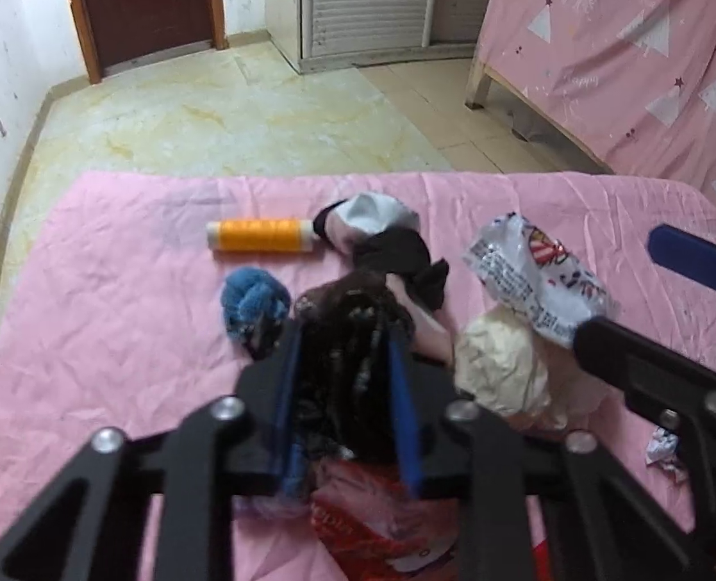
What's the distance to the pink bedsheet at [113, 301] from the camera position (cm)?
18.2 cm from the camera.
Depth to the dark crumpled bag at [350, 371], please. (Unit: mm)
I'd say 109 mm.
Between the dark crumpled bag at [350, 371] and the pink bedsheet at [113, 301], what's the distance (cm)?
It's about 14.8 cm.
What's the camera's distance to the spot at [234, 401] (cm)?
Estimated at 8.0 cm.
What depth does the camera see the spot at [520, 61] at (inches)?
It's roughly 52.0 in from the lens.
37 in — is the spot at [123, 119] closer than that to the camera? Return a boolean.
False
